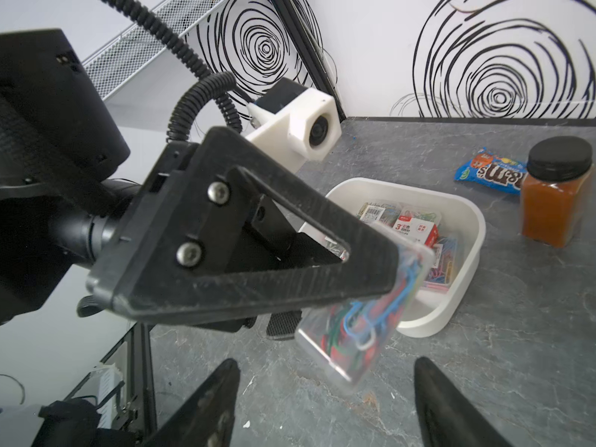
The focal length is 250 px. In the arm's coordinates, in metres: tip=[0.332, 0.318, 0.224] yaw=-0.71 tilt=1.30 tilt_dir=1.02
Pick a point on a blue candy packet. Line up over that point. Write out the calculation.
Blue candy packet: at (491, 174)
Spot straight below the gripper: (449, 441)
Error right in the image ≈ 0.145 m
Error up in the image ≈ 0.258 m
Image right, in the arm's axes = (cos(yaw), sin(yaw)) = (cos(-0.71), sin(-0.71)) = (0.758, -0.652)
Image up, in the arm's axes = (-sin(yaw), cos(yaw)) = (0.652, 0.758)
Move = error right × image right + error up × image up = 0.145 × (0.758, -0.652) + 0.258 × (0.652, 0.758) = (0.278, 0.101) m
New position = tip + move = (0.332, 0.318) + (0.278, 0.101) = (0.610, 0.419) m
Distance to move = √(0.278² + 0.101²) = 0.296 m
Lined up before the move (within 0.02 m)? 0.296 ≥ 0.02, so no
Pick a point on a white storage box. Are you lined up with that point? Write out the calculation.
White storage box: at (476, 232)
Spot straight below the gripper: (449, 441)
Error right in the image ≈ 0.090 m
Error up in the image ≈ 0.158 m
Image right, in the arm's axes = (cos(yaw), sin(yaw)) = (cos(-0.71), sin(-0.71)) = (0.758, -0.652)
Image up, in the arm's axes = (-sin(yaw), cos(yaw)) = (0.652, 0.758)
Move = error right × image right + error up × image up = 0.090 × (0.758, -0.652) + 0.158 × (0.652, 0.758) = (0.171, 0.061) m
New position = tip + move = (0.332, 0.318) + (0.171, 0.061) = (0.503, 0.379) m
Distance to move = √(0.171² + 0.061²) = 0.182 m
Lined up (within 0.02 m)? 0.182 ≥ 0.02, so no
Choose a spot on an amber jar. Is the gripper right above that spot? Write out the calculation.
Amber jar: at (555, 197)
Spot straight below the gripper: (449, 441)
Error right in the image ≈ 0.156 m
Error up in the image ≈ 0.146 m
Image right, in the arm's axes = (cos(yaw), sin(yaw)) = (cos(-0.71), sin(-0.71)) = (0.758, -0.652)
Image up, in the arm's axes = (-sin(yaw), cos(yaw)) = (0.652, 0.758)
Move = error right × image right + error up × image up = 0.156 × (0.758, -0.652) + 0.146 × (0.652, 0.758) = (0.213, 0.009) m
New position = tip + move = (0.332, 0.318) + (0.213, 0.009) = (0.545, 0.327) m
Distance to move = √(0.213² + 0.009²) = 0.213 m
Lined up (within 0.02 m)? 0.213 ≥ 0.02, so no
